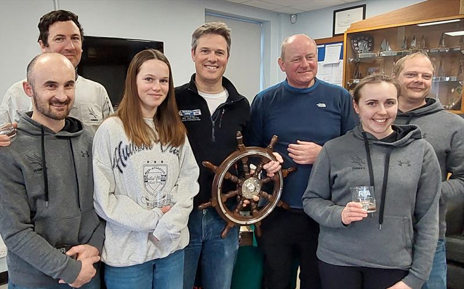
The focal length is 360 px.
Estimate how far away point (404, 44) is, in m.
3.637
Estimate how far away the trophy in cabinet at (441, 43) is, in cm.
342.4
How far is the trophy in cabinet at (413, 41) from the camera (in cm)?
356.8
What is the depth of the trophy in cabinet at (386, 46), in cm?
377.1
